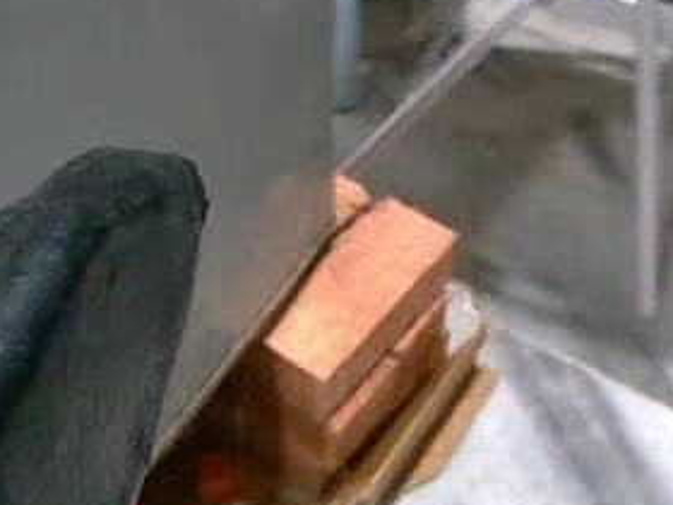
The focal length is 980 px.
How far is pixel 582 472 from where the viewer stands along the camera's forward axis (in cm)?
93.0

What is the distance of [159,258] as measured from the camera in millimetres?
92

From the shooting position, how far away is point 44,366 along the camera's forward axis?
69 millimetres

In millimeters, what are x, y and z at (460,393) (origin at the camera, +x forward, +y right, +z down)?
(984, 127, 139)

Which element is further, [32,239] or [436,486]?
[436,486]

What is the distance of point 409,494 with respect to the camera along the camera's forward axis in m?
0.921

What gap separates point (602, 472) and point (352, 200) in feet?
1.155

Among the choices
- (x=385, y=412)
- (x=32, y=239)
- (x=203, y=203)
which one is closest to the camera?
(x=32, y=239)

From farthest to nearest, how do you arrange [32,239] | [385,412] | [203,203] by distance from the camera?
[385,412], [203,203], [32,239]

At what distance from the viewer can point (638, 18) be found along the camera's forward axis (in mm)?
804

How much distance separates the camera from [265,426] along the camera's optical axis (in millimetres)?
881

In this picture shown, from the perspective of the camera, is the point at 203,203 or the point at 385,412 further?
the point at 385,412

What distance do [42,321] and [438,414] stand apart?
91.2cm

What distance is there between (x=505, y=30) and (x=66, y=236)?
0.836 m

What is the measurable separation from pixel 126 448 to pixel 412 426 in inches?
33.16

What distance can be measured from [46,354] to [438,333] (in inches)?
34.76

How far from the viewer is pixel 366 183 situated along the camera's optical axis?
1.174m

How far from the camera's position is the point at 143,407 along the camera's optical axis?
0.300 feet

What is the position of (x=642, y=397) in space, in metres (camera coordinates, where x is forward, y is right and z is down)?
(0.983, 0.315, 0.149)

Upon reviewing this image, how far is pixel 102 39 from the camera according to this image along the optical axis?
0.475 metres

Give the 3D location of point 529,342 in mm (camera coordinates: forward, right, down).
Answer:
(1025, 207, 95)

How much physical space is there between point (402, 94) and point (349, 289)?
50.7cm
